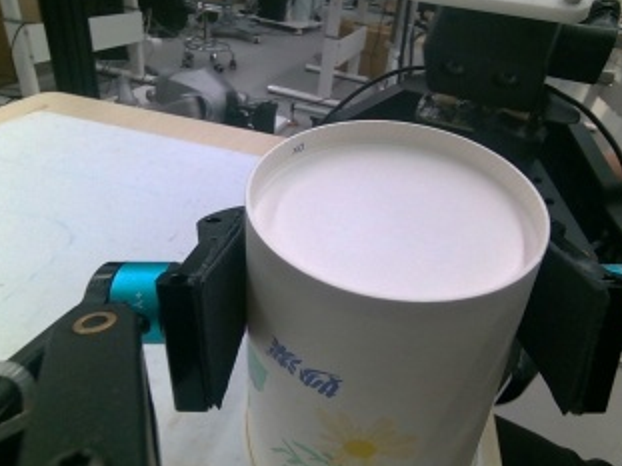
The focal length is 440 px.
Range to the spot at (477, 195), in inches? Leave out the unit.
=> 3.6
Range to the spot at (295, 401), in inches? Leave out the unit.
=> 3.5
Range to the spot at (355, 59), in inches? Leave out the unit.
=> 124.0
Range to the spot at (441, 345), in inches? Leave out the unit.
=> 2.9
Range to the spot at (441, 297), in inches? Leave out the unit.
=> 2.7
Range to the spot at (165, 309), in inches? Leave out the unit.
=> 3.1
